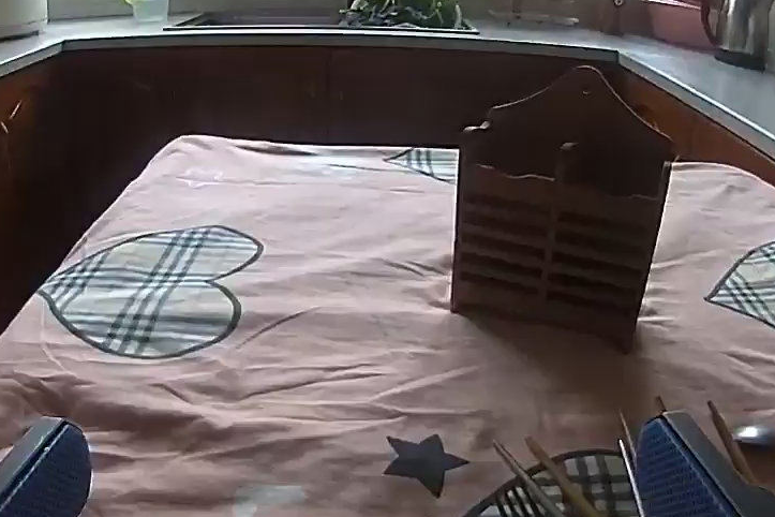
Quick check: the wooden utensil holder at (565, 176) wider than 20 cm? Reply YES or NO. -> NO
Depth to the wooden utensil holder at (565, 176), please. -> 42.8 cm
